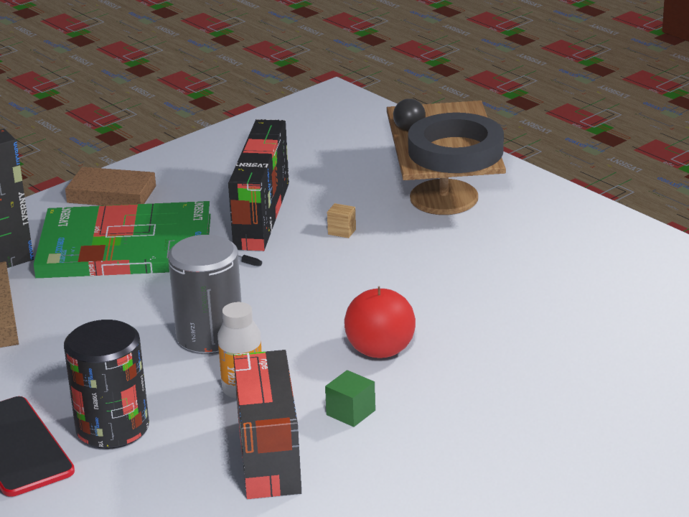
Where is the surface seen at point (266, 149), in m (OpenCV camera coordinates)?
(-0.094, -0.131, 2.041)

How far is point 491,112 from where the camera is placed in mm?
4471

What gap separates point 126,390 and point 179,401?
10.7cm

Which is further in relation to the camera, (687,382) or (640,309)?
(640,309)

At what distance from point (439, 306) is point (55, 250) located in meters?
0.461

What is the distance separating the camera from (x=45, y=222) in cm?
205.1

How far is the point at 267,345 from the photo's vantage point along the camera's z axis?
1.835m

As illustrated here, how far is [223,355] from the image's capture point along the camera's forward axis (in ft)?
5.681

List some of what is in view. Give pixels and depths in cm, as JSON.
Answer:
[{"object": "block", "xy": [341, 220], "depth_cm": 202.2}, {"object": "cube", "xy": [350, 398], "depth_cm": 168.5}]

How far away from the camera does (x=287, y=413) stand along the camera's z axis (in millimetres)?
1582

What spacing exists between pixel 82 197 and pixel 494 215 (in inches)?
20.24

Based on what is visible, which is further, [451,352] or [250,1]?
[250,1]

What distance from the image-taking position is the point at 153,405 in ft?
5.726

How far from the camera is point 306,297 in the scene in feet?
6.291

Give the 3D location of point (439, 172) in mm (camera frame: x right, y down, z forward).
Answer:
(111, -100, 1982)

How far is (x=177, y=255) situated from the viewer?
5.872ft

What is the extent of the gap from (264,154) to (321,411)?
42.1 cm

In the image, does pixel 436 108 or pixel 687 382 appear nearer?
pixel 687 382
